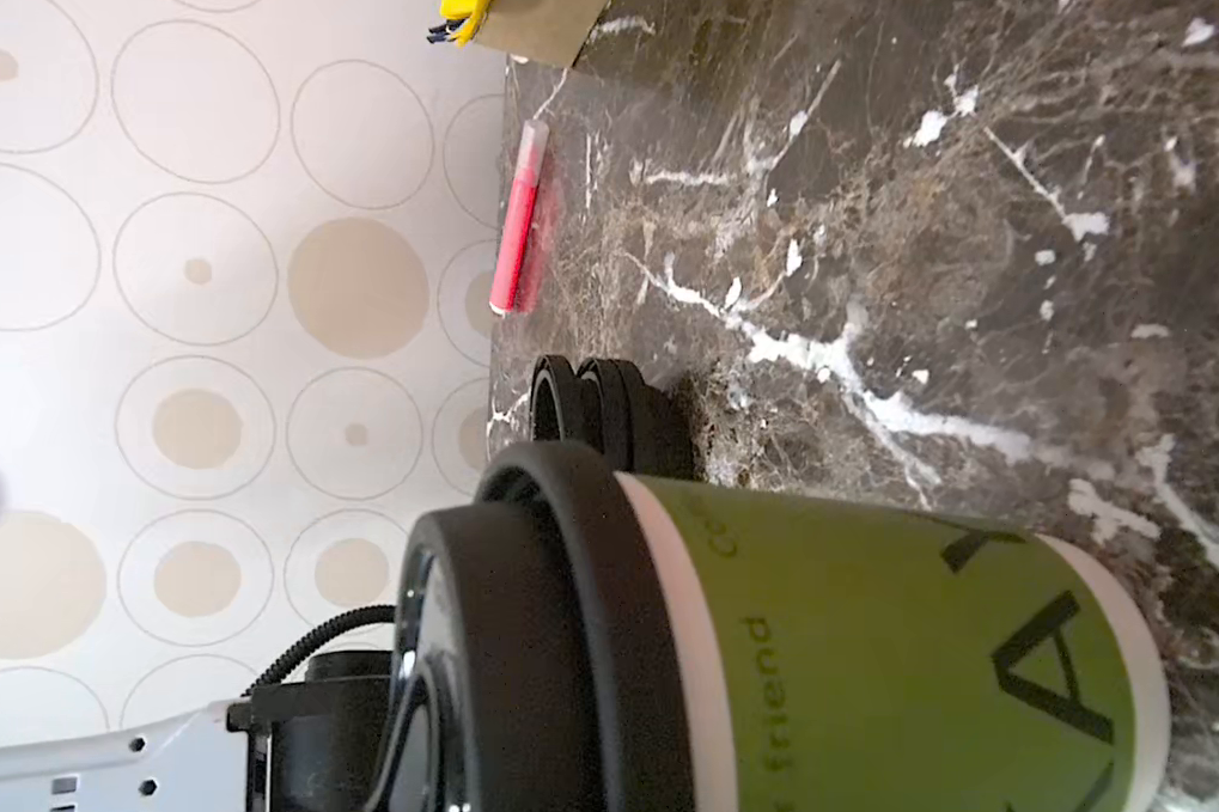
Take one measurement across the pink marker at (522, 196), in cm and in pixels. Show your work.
True span ~ 13.0 cm
Edges: (499, 315), (537, 120)
Span in pixels = sqrt((537 - 499)**2 + (315 - 120)**2) = 199 px
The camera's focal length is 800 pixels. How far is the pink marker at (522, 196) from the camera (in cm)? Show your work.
Depth = focal length * true span / span in pixels = 800 * 13.0 / 199 = 52.3 cm
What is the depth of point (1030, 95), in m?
0.173
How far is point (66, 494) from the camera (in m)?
0.586
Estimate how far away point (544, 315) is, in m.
0.508
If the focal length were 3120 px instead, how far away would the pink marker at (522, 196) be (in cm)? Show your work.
Depth = focal length * true span / span in pixels = 3120 * 13.0 / 199 = 203.8 cm
